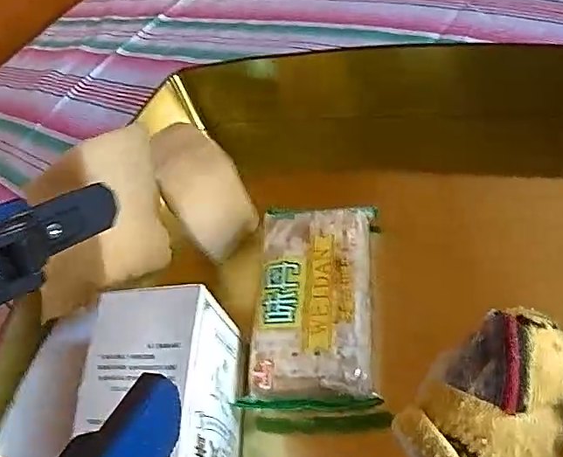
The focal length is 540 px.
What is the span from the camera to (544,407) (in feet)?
0.46

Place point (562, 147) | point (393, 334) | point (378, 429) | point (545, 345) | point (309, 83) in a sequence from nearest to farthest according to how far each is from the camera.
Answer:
point (545, 345) → point (378, 429) → point (393, 334) → point (562, 147) → point (309, 83)

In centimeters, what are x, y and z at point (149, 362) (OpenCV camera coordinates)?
(-5.1, 4.9, 19.4)

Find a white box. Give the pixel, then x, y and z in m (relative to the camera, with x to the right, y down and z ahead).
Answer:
[205,418], at (-0.029, 0.069, 0.189)

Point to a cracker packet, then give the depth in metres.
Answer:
(316, 307), 0.226 metres

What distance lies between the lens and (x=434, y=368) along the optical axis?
169mm

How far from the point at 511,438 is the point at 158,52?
1.493ft

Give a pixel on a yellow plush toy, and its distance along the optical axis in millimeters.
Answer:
[499,429], 141 millimeters

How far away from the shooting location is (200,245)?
0.26m

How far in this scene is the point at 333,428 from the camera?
0.21m

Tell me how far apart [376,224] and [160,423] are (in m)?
0.19

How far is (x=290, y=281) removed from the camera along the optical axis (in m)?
0.24

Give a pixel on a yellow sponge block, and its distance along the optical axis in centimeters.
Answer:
(202,193), 24.8 centimeters

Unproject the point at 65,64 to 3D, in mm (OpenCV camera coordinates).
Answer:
(-251, -182, 557)

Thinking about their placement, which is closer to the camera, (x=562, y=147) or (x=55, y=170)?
(x=55, y=170)

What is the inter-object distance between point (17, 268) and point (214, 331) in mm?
87

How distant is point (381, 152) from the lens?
0.994 feet

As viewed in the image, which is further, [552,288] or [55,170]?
[55,170]

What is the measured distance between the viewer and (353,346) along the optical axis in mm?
211

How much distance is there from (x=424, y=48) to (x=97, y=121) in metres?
0.29

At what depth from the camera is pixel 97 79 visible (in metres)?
0.49
